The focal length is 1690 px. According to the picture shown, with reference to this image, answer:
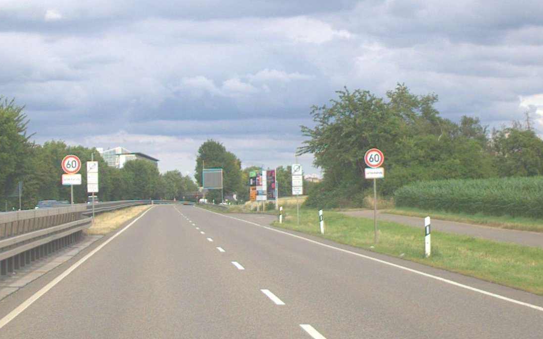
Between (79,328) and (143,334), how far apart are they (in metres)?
1.08

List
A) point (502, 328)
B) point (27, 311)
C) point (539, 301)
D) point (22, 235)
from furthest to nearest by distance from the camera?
point (22, 235)
point (539, 301)
point (27, 311)
point (502, 328)

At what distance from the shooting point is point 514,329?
19361 mm

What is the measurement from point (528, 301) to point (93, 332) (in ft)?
27.4

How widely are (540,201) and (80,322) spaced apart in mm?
53241

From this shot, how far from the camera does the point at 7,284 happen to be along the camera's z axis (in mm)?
27143

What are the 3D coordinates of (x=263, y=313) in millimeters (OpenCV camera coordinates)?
(-94, 1807, 21381)

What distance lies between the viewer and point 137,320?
783 inches

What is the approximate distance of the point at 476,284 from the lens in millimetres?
28699

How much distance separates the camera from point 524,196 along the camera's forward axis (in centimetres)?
7417

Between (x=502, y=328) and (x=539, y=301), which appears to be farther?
(x=539, y=301)

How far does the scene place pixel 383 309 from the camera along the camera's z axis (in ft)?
72.8

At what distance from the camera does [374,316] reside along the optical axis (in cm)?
2119

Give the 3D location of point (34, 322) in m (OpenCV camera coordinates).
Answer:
(-2.74, 1.76, 19.50)

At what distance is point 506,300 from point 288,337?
24.6ft

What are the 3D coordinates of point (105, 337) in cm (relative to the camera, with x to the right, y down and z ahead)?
(-172, 174, 1751)

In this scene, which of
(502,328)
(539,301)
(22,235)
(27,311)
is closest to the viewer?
(502,328)

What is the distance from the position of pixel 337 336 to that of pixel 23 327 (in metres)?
3.56

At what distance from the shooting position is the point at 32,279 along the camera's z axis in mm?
28805

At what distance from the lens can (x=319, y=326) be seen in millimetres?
19204

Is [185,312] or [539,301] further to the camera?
[539,301]

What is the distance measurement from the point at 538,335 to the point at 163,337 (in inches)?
164
